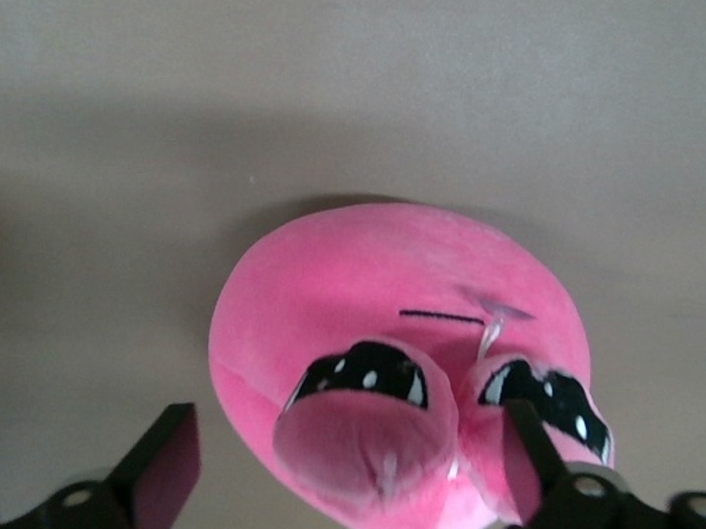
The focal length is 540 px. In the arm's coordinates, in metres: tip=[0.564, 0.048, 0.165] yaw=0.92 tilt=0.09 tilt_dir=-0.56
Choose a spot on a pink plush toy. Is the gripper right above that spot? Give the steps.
Pink plush toy: at (385, 403)
Going straight down, the gripper lands at: (350, 413)
Gap right in the picture ≈ 0.010 m
Gap up in the picture ≈ 0.003 m
Picture right, in the arm's axes = (cos(yaw), sin(yaw)) = (cos(0.92), sin(0.92)) = (0.606, 0.796)
Picture up, in the arm's axes = (-sin(yaw), cos(yaw)) = (-0.796, 0.606)
Move = gap right × picture right + gap up × picture up = 0.010 × (0.606, 0.796) + 0.003 × (-0.796, 0.606) = (0.004, 0.010) m
New position = tip + move = (0.564, 0.048) + (0.004, 0.010) = (0.568, 0.058) m
Length of the move = √(0.004² + 0.010²) = 0.011 m
Lined up (within 0.02 m)? 0.011 < 0.02, so yes
